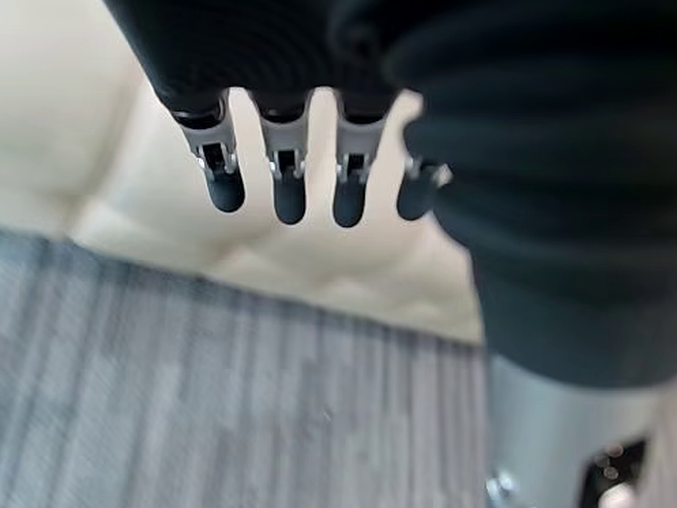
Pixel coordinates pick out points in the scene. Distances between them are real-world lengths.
spatial distance the spot at pixel x=557, y=382 to the spot at pixel x=356, y=416: 895 millimetres.
distance from the spot at pixel x=373, y=485 to the spot at pixel x=488, y=120: 989 millimetres.
the spot at pixel x=371, y=79 depth from viewpoint: 71 millimetres.
camera-to-spot at pixel x=557, y=382 distance: 64 millimetres.
nearer to lens (the spot at pixel x=373, y=485 / the spot at pixel x=488, y=120): The spot at pixel x=488, y=120.
depth at the spot at pixel x=348, y=384: 897 millimetres.
the spot at pixel x=275, y=55 range from camera: 68 millimetres.
the spot at pixel x=356, y=416 depth estimate: 896 millimetres.
